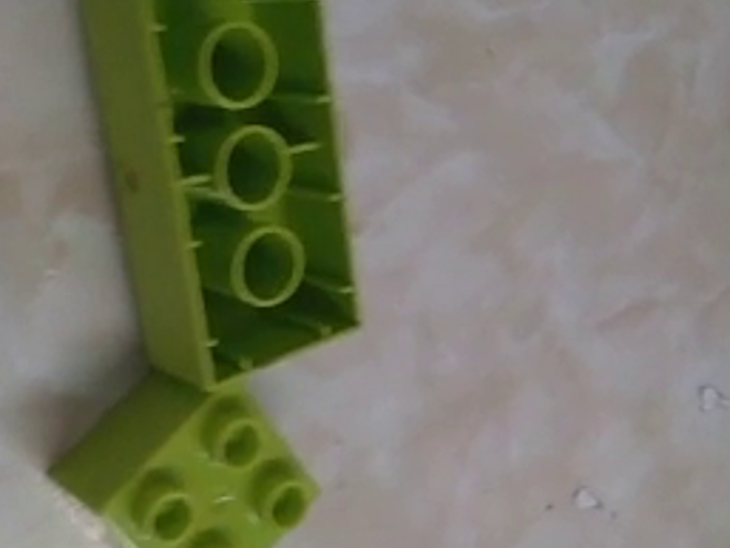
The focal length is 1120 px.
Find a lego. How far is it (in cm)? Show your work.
Location: (205, 52)
Endpoints: (116, 189), (337, 153)
Apparent size = √((337 − 116)² + (189 − 153)²) = 224 px
Real size ≈ 3.6 cm
Distance = focal length × real size ÷ apparent size = 1120 × 3.6 ÷ 224 = 18.0 cm
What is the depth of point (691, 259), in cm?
28.2
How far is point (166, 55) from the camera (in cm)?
16.7
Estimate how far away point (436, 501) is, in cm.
24.4
